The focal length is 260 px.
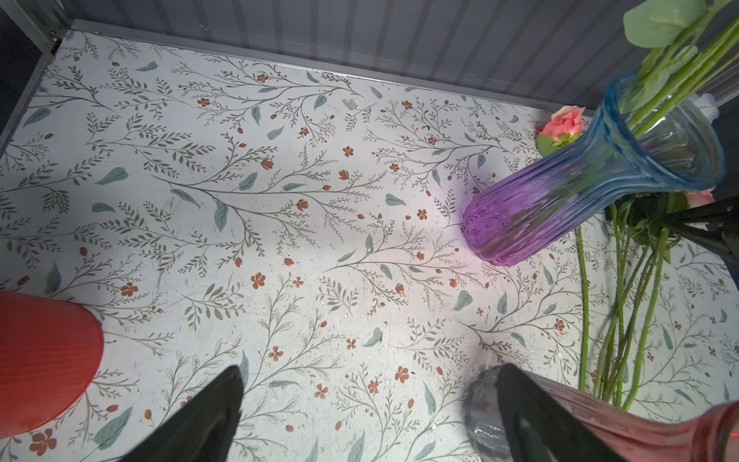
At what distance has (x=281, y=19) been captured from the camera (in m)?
0.409

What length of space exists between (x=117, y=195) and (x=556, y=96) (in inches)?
30.72

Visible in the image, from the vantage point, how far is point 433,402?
30.1cm

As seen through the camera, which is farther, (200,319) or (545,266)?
(545,266)

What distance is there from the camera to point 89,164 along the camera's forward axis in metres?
0.309

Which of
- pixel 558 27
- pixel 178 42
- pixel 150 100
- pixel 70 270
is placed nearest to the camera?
pixel 70 270

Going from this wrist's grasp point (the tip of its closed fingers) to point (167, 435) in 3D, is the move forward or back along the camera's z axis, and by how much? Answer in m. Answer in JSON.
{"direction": "back", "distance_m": 0.031}

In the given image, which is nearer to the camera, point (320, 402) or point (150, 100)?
point (320, 402)

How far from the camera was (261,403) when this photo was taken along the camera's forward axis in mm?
266

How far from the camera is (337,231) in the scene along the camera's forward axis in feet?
1.136

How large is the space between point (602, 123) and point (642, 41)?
0.050 metres

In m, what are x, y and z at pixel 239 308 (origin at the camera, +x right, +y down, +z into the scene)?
(-0.146, 0.081, 0.291)

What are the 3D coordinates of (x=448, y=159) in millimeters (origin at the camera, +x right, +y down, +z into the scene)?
(130, -111, 429)

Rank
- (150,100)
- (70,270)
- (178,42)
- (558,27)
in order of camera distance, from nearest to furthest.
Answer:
(70,270) → (150,100) → (178,42) → (558,27)

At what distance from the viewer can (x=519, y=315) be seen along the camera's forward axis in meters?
0.361

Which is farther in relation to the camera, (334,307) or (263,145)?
(263,145)

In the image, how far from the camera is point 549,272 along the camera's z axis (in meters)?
0.396

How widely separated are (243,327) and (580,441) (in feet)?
0.978

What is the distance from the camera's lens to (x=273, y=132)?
376mm

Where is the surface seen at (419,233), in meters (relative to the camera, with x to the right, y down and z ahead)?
(0.071, 0.004, 0.372)

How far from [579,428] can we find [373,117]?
42.6 centimetres

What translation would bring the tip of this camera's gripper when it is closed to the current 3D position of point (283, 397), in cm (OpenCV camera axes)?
(-9.0, 11.3, 17.8)

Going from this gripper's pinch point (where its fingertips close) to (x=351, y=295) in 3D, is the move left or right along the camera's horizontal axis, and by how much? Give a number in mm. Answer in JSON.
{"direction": "left", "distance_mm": 22}

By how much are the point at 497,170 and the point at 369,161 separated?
22.6 centimetres

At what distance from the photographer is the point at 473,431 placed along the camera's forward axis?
269mm

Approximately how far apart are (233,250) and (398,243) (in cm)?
21.0

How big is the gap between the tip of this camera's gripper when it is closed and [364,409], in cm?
23.1
